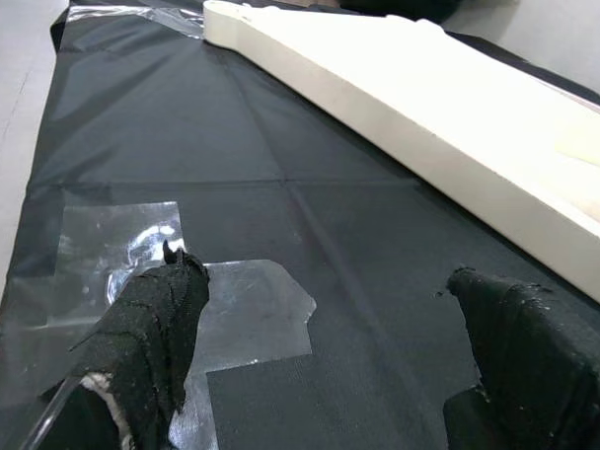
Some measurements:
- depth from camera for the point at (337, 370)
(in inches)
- Around 6.8 inches
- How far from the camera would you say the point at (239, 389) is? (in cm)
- Around 15.7 centimetres
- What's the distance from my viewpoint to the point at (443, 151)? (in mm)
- Around 285 millimetres
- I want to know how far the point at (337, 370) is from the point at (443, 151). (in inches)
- Around 7.2 inches
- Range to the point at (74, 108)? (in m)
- Around 0.290 metres
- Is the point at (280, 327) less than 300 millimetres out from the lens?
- Yep
